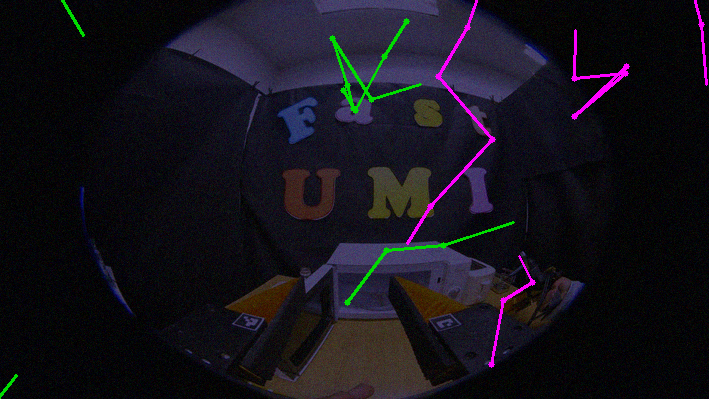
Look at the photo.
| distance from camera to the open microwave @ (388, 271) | 16.2 in |
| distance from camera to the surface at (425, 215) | 33.6 in |
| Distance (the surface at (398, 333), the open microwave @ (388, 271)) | 9.0 in |
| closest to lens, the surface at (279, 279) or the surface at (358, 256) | the surface at (358, 256) |
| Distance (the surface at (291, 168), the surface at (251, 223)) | 16.3 in |
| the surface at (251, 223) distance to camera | 34.3 in |
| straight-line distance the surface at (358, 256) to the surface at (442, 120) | 40.6 in |
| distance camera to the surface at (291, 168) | 35.7 in |
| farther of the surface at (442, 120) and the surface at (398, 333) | the surface at (442, 120) |
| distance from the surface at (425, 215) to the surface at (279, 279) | 31.9 in |
